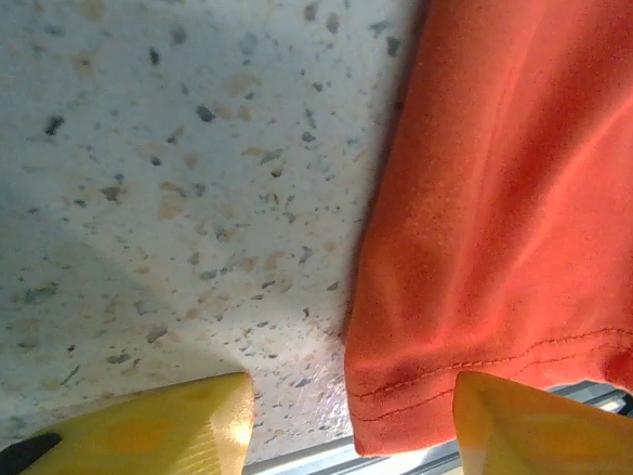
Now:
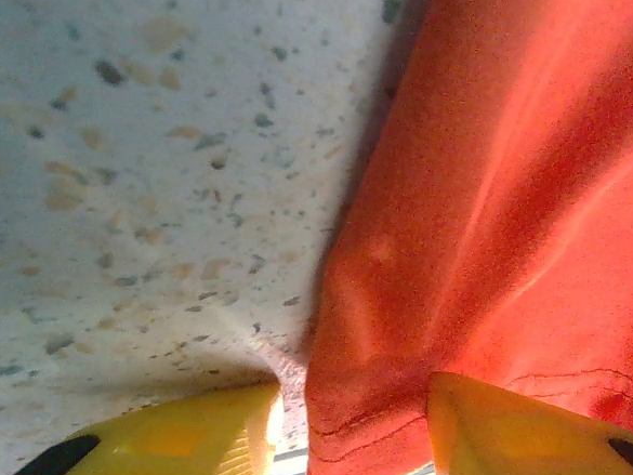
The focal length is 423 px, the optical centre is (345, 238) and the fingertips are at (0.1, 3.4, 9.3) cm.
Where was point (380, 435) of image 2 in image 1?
[415, 401]
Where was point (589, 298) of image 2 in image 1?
[580, 261]
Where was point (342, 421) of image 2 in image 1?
[377, 385]
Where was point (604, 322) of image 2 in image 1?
[601, 282]
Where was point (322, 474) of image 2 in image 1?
[364, 433]
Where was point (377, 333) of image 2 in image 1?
[403, 310]
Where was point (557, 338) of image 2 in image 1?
[561, 302]
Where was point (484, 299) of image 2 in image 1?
[492, 271]
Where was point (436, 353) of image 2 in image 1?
[457, 326]
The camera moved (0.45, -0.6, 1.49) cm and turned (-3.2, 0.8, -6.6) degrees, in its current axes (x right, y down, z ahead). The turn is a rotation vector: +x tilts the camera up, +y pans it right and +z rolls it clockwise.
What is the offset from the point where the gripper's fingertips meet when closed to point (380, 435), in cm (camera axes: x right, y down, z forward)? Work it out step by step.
In image 1: (415, 401)
Lens distortion: small
With the camera's turn undone = (415, 401) rotated by (3.2, -0.8, 6.6) degrees = (390, 381)
Shift in y = 381 - 435 = -54 px
Pixels from centre = 381 - 238 = 143 px
Depth = (focal length * move down - pixels from centre * move ahead) / shift = (423 * (-0.6) - 143 * 1.49) / (-54) = (-253.8 - 213.07) / (-54) = -466.87 / (-54) = 8.6 cm
Right of the camera = (x - centre x) * depth / focal length = (380 - 345) * 8.6 / 423 = 0.7 cm
Down from the camera = (y - centre y) * depth / focal length = (435 - 238) * 8.6 / 423 = 4.0 cm
Offset = (right, down, depth) - fingertips = (0.7, 4.0, 8.6) - (0.1, 3.4, 9.3) = (0.6, 0.6, -0.7) cm
Is that point where the fingertips would close? yes
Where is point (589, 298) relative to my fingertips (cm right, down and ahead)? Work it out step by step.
In image 1: (580, 261)
Lens distortion: small
With the camera's turn undone = (580, 261) rotated by (3.2, -0.8, 6.6) degrees = (569, 264)
Shift in y = 264 - 298 = -34 px
Pixels from centre = 264 - 238 = 26 px
Depth = (focal length * move down - pixels from centre * move ahead) / shift = (423 * (-0.6) - 26 * 1.49) / (-34) = (-253.8 - 38.74) / (-34) = -292.54 / (-34) = 8.6 cm
Right of the camera = (x - centre x) * depth / focal length = (589 - 345) * 8.6 / 423 = 5.0 cm
Down from the camera = (y - centre y) * depth / focal length = (298 - 238) * 8.6 / 423 = 1.2 cm
Offset = (right, down, depth) - fingertips = (5.0, 1.2, 8.6) - (0.1, 3.4, 9.3) = (4.9, -2.2, -0.7) cm
Is that point where the fingertips would close? no
